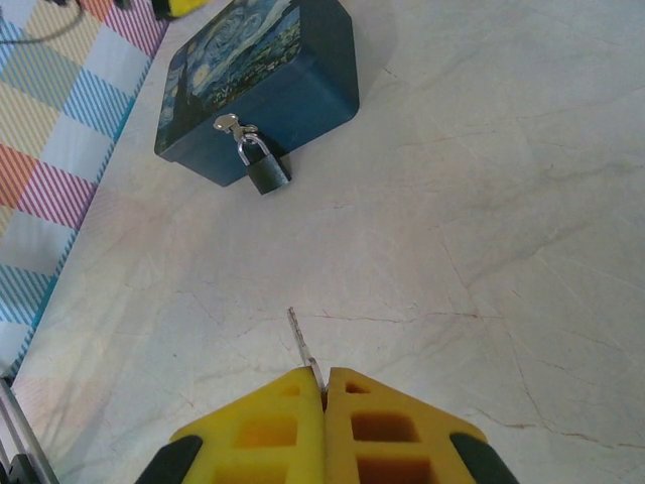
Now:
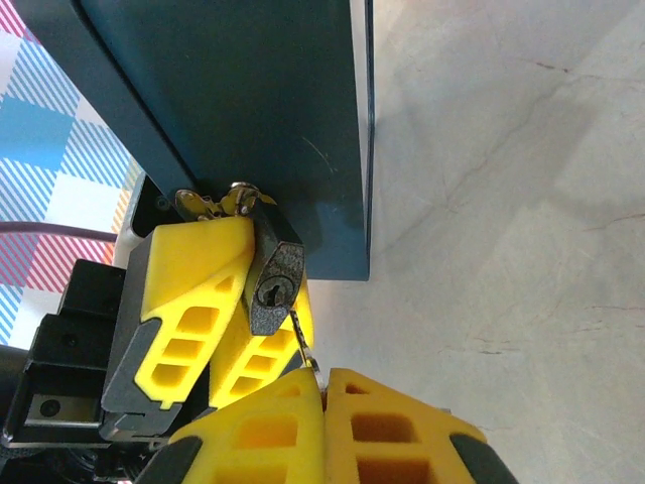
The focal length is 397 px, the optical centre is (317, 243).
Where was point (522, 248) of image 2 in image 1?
[361, 157]
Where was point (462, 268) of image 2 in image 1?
[330, 168]
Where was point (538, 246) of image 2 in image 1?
[369, 156]
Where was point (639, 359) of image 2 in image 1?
[397, 199]
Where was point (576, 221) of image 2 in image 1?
[386, 145]
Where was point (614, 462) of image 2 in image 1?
[381, 238]
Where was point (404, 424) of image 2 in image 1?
on the gripper
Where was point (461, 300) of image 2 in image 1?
[326, 185]
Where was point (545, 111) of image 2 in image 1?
[383, 93]
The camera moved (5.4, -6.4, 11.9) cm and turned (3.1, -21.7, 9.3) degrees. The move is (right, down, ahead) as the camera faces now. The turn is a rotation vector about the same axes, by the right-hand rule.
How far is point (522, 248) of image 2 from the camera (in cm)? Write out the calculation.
Same point in image 1: (361, 157)
Lens distortion: small
Corrected for the turn = (361, 157) rotated by (-3.1, 21.7, -9.3) degrees = (511, 151)
Disparity in y = 151 - 248 = -97 px
Pixels from centre = 151 - 243 = -92 px
Depth = (focal length · move down - pixels from centre · move ahead) / disparity = (397 · (-6.4) - (-92) · 11.9) / (-97) = (-2540.8 - (-1094.8)) / (-97) = -1446 / (-97) = 14.9 cm
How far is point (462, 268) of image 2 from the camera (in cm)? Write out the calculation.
Same point in image 1: (330, 168)
Lens distortion: small
Corrected for the turn = (330, 168) rotated by (-3.1, 21.7, -9.3) degrees = (477, 171)
Disparity in y = 171 - 268 = -97 px
Pixels from centre = 171 - 243 = -72 px
Depth = (focal length · move down - pixels from centre · move ahead) / disparity = (397 · (-6.4) - (-72) · 11.9) / (-97) = (-2540.8 - (-856.8)) / (-97) = -1684 / (-97) = 17.4 cm
